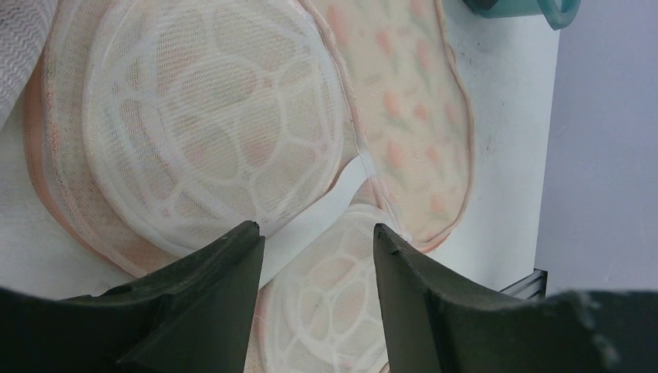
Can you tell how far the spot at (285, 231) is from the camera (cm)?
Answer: 23.6
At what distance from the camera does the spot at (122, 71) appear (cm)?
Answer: 16.2
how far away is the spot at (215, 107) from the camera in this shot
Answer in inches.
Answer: 7.7
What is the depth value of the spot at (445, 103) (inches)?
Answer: 14.3
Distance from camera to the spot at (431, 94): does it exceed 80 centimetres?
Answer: No
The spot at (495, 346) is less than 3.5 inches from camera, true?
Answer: Yes
